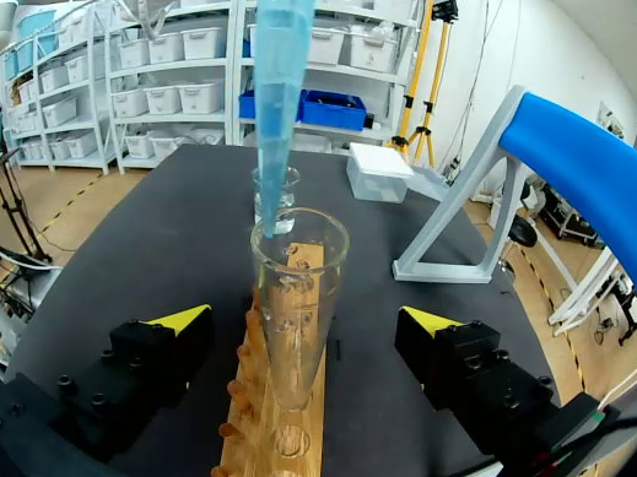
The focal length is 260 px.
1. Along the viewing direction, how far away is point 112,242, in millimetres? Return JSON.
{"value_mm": 302}
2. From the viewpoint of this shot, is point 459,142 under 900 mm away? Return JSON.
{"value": false}
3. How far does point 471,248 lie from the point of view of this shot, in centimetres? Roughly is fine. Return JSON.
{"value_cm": 40}
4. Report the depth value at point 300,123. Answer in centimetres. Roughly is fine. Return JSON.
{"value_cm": 159}
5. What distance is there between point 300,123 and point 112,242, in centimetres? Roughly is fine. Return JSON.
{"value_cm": 151}
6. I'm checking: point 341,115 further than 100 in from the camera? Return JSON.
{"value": false}
